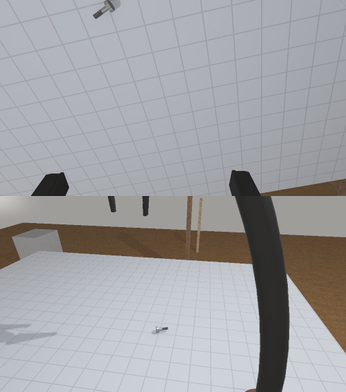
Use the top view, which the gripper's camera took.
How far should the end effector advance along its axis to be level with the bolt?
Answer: about 30.2 centimetres
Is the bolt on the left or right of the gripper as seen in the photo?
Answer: left
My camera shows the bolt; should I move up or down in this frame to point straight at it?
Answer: up
